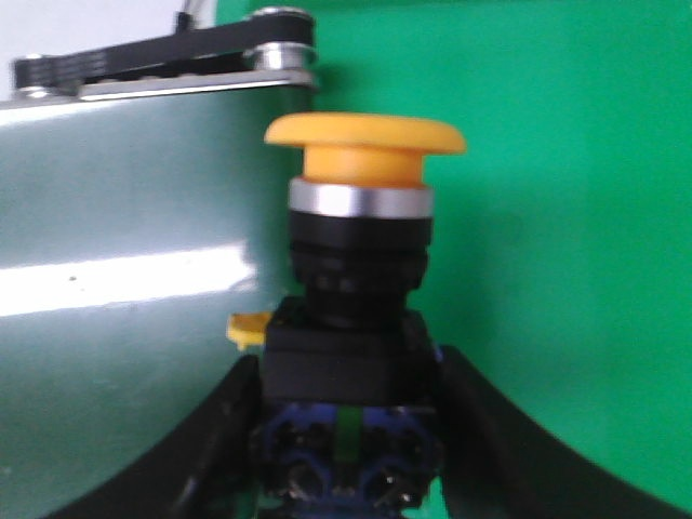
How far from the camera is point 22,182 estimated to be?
17.9cm

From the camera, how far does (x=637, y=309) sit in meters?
0.235

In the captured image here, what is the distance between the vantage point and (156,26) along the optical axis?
249 millimetres

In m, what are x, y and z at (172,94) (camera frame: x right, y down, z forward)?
(-0.059, -0.053, 0.185)

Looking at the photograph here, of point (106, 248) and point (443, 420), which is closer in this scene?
point (443, 420)

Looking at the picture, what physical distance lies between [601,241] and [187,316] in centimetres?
17.7

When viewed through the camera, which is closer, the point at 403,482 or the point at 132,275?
the point at 403,482

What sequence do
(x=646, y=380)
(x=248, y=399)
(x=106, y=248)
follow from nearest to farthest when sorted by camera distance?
1. (x=248, y=399)
2. (x=106, y=248)
3. (x=646, y=380)

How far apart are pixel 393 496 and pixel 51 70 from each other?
0.191 meters

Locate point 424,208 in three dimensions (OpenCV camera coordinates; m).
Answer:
(0.016, -0.008, 0.104)

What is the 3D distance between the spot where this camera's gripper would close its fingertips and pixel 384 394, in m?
0.020

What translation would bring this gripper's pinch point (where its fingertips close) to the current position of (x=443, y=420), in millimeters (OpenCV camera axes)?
(17, 2, -13)

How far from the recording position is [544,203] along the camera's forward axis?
0.770 feet

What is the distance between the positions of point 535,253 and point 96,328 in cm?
17.7

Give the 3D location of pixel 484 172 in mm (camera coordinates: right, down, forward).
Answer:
(63, -33, 234)

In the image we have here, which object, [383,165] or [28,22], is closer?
[383,165]

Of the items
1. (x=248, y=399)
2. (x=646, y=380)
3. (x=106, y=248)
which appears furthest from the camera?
(x=646, y=380)

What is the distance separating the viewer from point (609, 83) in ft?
0.780

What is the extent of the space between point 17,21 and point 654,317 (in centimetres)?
31.5

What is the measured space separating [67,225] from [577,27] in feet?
0.736

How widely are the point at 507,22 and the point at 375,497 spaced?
0.698 feet

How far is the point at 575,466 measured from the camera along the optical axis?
0.071m

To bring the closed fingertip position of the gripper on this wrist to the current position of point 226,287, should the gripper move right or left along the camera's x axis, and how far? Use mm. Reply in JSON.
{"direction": "left", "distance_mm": 43}

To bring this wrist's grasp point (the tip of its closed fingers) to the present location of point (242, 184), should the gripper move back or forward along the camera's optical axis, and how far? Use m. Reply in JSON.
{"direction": "forward", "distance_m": 0.070}

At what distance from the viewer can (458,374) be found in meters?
0.099

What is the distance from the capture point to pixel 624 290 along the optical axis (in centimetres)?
23.5

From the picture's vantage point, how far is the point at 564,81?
0.237 meters
